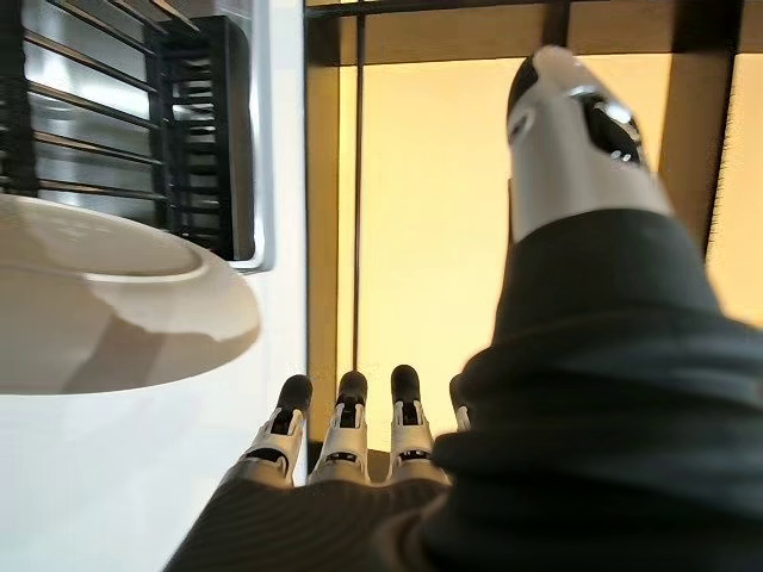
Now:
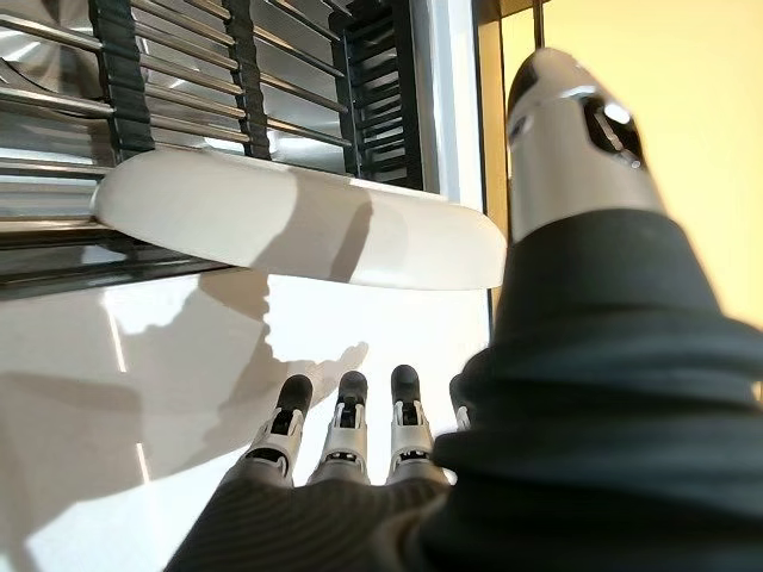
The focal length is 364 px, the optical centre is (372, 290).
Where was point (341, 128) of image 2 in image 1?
[151, 144]
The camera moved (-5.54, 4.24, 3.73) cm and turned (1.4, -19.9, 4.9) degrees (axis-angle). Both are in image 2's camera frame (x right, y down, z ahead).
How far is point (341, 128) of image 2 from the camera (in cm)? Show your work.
Same point in image 1: (151, 144)
Lens distortion: small
With the camera's turn undone = (151, 144) rotated by (-1.4, 19.9, -4.9) degrees = (291, 184)
Shift in y = 184 - 128 = 56 px
Pixels from centre = 184 - 290 = -106 px
Depth = (focal length × move down - pixels from centre × move ahead) / shift = (364 × 4.24 - (-106) × 3.73) / 56 = (1543.36 - (-395.38)) / 56 = 1938.74 / 56 = 34.6 cm
